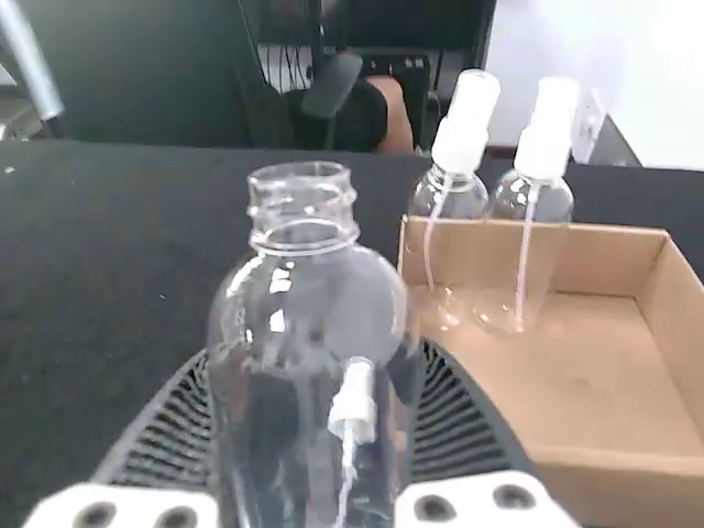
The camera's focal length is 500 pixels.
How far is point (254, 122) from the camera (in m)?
0.787
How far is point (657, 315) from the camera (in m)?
0.285
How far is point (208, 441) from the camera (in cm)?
12.1
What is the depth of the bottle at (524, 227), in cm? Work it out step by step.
Actual size ≈ 13.9 cm
Opposite edges: (492, 328), (572, 81)
Apparent size = √((572 − 492)² + (328 − 81)²) = 260 px
Depth = focal length × actual size / apparent size = 500 × 13.9 / 260 = 26.7 cm
